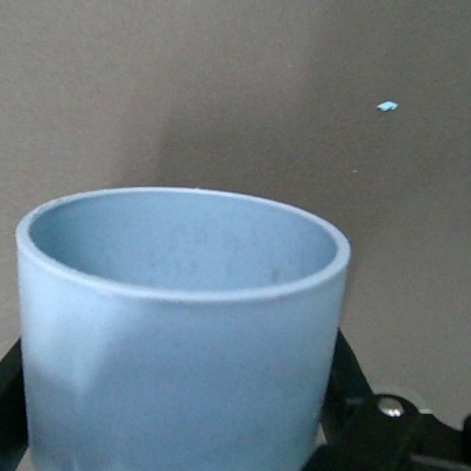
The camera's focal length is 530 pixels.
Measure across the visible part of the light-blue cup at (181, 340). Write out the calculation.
Physical size ~ 6.7 cm
Edges: (22, 340), (333, 340)
Size in pixels = 333 - 22 = 311 px
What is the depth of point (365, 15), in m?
0.202
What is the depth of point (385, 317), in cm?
20.9
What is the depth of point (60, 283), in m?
0.098
